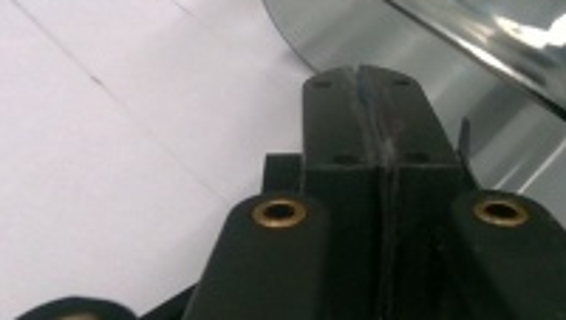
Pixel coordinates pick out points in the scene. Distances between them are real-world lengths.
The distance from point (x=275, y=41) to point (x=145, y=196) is 5.1 centimeters.
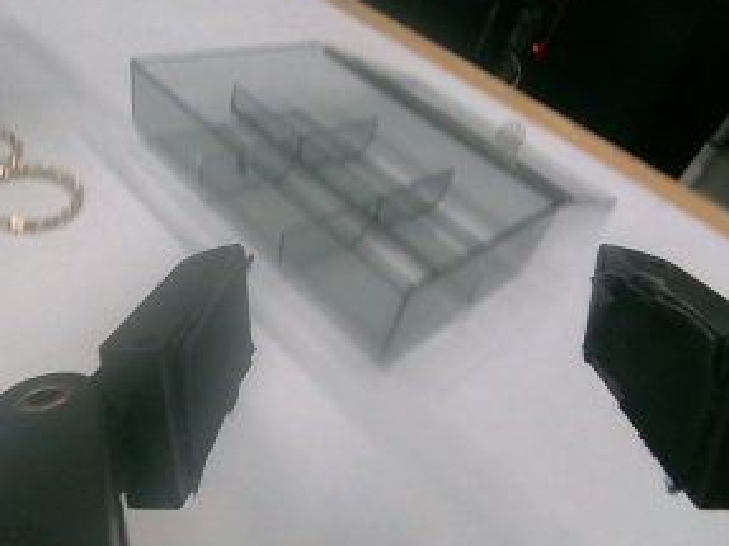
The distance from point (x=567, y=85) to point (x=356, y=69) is 170.6 centimeters.
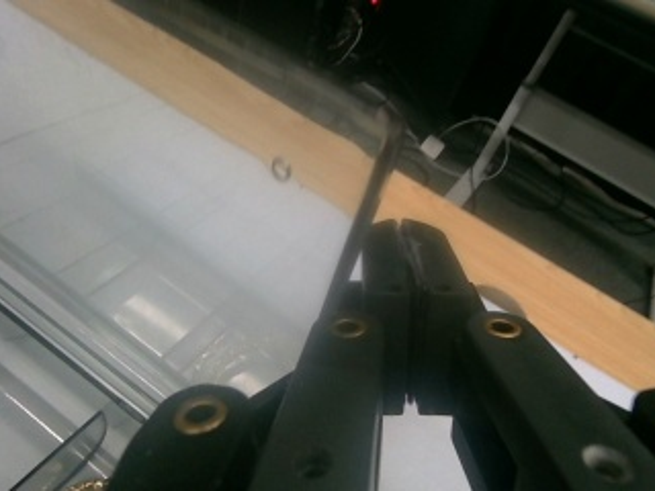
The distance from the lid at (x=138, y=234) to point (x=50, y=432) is 10.5 centimeters.
